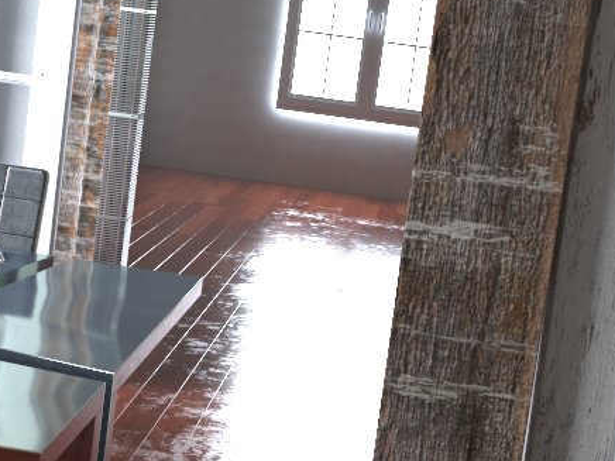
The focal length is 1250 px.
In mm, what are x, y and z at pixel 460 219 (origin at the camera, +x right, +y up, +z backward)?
(182, 13, -1475)

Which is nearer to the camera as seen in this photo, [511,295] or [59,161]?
[511,295]

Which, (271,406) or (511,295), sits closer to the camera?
(511,295)

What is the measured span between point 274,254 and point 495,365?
21.7 ft

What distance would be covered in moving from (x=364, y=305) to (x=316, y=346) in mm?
1029

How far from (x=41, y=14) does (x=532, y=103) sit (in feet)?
11.8

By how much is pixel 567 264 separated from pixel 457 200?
0.16 metres

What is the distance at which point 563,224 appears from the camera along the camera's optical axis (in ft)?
4.94

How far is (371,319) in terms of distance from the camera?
21.9ft

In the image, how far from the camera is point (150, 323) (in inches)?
137

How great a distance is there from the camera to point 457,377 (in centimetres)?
151

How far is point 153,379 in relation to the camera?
518 centimetres

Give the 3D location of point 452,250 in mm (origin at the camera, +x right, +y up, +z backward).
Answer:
(172, -23, -1482)

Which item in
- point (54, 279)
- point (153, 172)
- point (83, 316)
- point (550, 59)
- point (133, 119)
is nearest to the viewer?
point (550, 59)

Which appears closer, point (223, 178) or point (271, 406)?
point (271, 406)

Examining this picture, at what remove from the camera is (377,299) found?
7173mm

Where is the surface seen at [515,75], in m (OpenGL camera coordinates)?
(0.24, 0.18, -1.44)

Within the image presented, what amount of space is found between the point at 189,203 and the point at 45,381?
6812 mm

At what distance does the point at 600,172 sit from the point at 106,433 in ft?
5.99

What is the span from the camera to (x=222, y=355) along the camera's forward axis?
5.65 meters

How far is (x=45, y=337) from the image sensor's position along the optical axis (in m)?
3.22

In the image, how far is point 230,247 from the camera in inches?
321

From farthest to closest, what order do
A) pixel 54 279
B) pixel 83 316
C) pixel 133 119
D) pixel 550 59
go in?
pixel 133 119 → pixel 54 279 → pixel 83 316 → pixel 550 59
